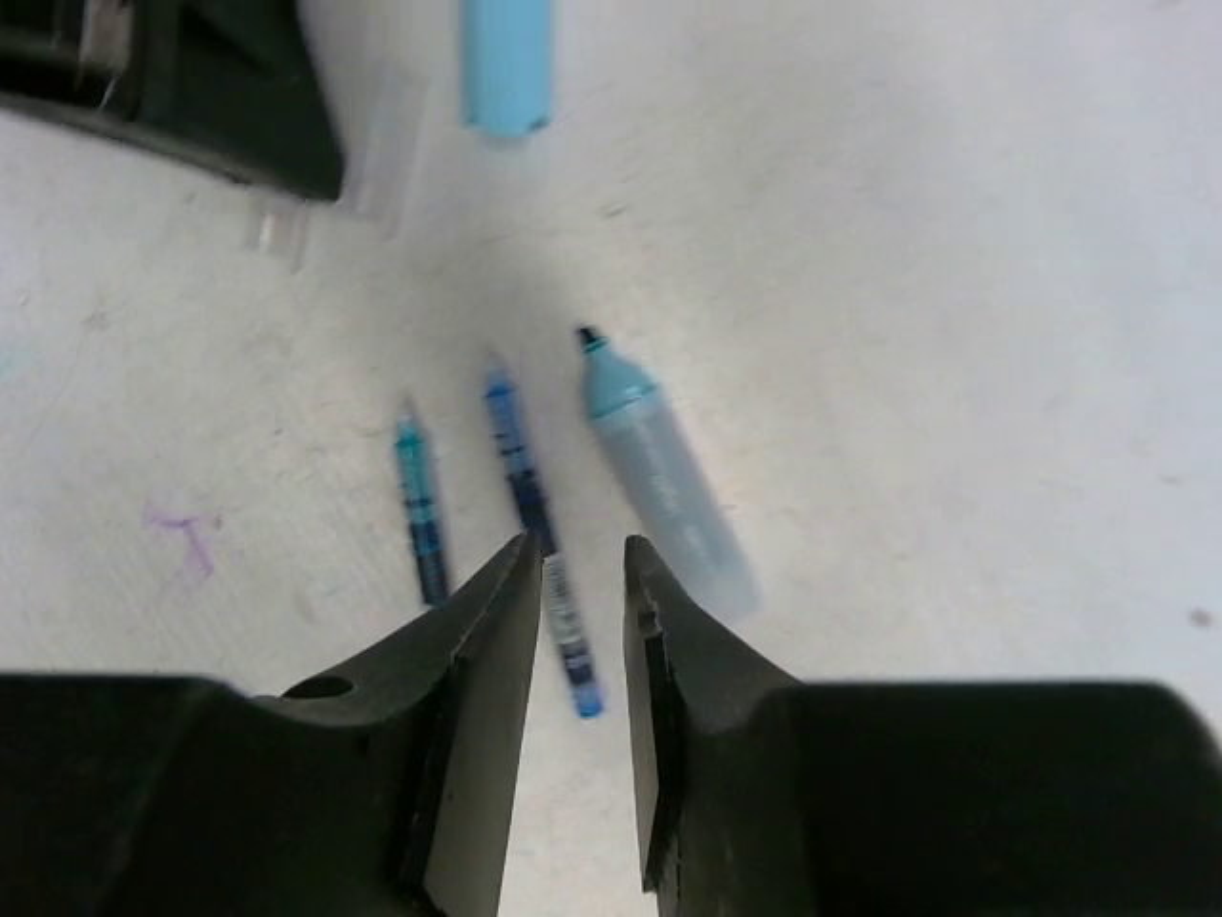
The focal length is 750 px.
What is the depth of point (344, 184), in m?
0.210
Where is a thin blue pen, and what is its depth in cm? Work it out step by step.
Location: (503, 400)
Edge pixels: (490, 360), (591, 717)
Apparent size = √((591 − 490)² + (717 − 360)²) = 371 px
Physical size ≈ 11.9 cm
Distance = focal length × physical size ÷ apparent size = 750 × 11.9 ÷ 371 = 24.1 cm
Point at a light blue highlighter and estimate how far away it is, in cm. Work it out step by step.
Location: (506, 33)
Edge pixels: (464, 69), (552, 69)
Apparent size = 552 − 464 = 88 px
Physical size ≈ 2.3 cm
Distance = focal length × physical size ÷ apparent size = 750 × 2.3 ÷ 88 = 19.6 cm
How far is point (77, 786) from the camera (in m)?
0.031
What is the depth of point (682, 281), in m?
0.225
